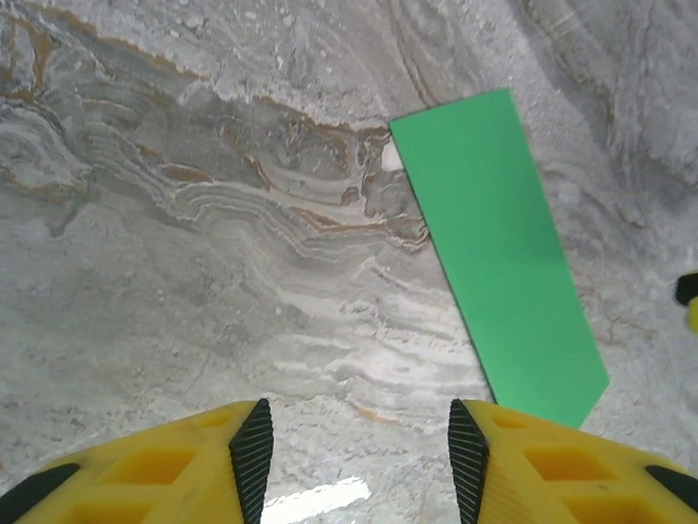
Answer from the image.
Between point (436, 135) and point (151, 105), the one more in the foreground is point (151, 105).
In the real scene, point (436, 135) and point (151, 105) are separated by 127 mm, point to point.
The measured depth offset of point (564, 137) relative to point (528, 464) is 204 mm.
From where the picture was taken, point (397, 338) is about 185 mm away.
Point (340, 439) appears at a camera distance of 167 mm.
